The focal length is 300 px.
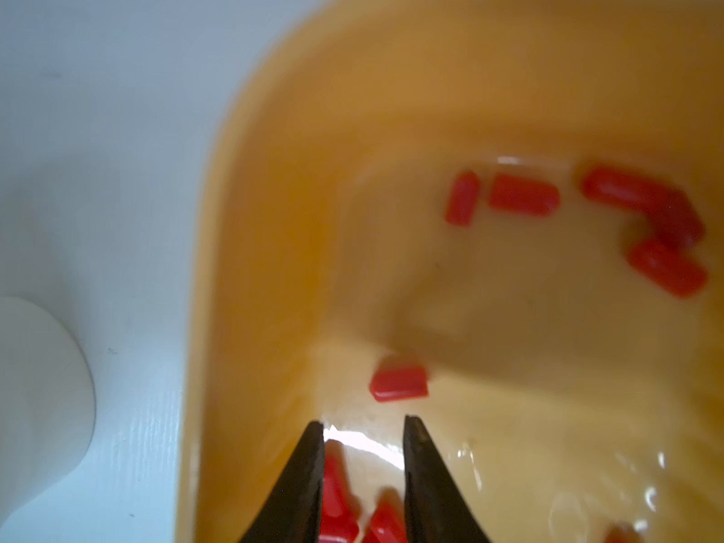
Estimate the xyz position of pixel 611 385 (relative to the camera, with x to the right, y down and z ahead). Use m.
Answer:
(0.096, 0.041, 0.119)

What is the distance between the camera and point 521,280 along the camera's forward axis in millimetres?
120

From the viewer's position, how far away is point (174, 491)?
6.07 inches

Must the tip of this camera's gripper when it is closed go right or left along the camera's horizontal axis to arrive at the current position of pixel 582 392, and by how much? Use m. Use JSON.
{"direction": "right", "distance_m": 0.087}

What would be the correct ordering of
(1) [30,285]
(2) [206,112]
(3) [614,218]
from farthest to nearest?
(1) [30,285] → (2) [206,112] → (3) [614,218]

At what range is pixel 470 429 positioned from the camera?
0.423 ft

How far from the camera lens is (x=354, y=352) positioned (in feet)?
0.437

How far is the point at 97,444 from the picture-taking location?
0.518ft

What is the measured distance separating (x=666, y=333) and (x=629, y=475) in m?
0.054

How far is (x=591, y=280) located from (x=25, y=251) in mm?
259

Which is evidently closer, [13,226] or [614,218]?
[614,218]

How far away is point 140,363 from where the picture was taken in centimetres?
15.0

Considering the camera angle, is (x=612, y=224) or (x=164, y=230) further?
(x=164, y=230)

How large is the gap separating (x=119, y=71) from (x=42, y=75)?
1.64 inches

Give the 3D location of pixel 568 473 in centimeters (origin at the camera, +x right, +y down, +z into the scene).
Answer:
(8.3, 7.6, 12.5)

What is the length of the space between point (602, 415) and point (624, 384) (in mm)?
14

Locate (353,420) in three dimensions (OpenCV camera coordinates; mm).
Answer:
(-4, 61, 136)

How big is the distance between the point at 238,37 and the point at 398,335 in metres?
0.137

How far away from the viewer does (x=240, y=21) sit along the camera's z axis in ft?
0.419

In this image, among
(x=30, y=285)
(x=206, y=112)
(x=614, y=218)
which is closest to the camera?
(x=614, y=218)

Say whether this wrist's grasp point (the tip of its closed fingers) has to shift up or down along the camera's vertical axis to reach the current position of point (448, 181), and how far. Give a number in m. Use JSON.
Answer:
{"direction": "up", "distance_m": 0.082}

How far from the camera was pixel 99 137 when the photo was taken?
14.0cm

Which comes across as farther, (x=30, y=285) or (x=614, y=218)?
(x=30, y=285)

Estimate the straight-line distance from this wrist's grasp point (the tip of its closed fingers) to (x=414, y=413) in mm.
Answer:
43

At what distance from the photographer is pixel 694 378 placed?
0.115 meters

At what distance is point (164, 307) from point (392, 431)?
119mm

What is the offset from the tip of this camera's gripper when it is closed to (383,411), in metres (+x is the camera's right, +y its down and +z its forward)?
(0.010, 0.008, 0.038)
